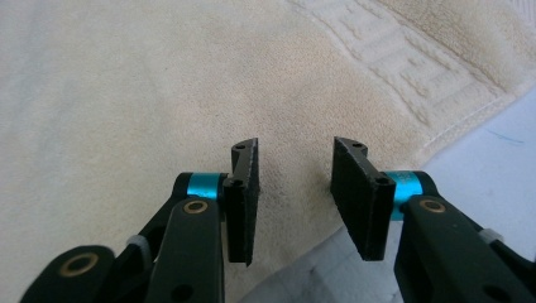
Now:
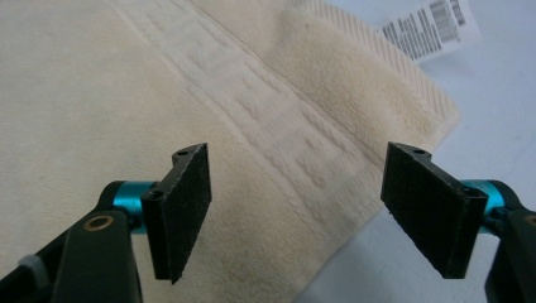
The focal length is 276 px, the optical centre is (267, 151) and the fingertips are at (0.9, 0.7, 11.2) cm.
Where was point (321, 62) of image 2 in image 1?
out of view
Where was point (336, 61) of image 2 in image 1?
out of view
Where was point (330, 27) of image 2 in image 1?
out of view
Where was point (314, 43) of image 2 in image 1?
out of view
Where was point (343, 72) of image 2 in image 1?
out of view
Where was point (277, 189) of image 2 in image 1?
[382, 95]
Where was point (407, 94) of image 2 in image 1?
[519, 21]
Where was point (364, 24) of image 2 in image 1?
out of view
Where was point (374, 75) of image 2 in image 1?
[486, 1]
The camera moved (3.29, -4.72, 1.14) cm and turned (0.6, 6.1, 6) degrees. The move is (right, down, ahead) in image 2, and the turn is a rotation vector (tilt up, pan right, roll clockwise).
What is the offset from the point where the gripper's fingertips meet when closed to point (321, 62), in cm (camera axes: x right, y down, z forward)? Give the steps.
Same point in image 1: out of view, so can't triangulate
Depth: about 14.9 cm
Right of the camera = (x - centre x) * depth / focal length = (321 - 267) * 14.9 / 276 = 2.9 cm
Down from the camera = (y - centre y) * depth / focal length = (62 - 151) * 14.9 / 276 = -4.8 cm
From the fingertips = (right, down, depth) - fingertips = (2.9, -4.8, 14.9) - (0.9, 0.7, 11.2) = (2.0, -5.5, 3.7) cm
Between the fingers? no
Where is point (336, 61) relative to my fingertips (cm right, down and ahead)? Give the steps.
Same point in image 1: out of view, so can't triangulate
Depth: about 14.7 cm
Right of the camera = (x - centre x) * depth / focal length = (336 - 267) * 14.7 / 276 = 3.7 cm
Down from the camera = (y - centre y) * depth / focal length = (61 - 151) * 14.7 / 276 = -4.8 cm
From the fingertips = (right, down, depth) - fingertips = (3.7, -4.8, 14.7) - (0.9, 0.7, 11.2) = (2.8, -5.5, 3.5) cm
Between the fingers? no
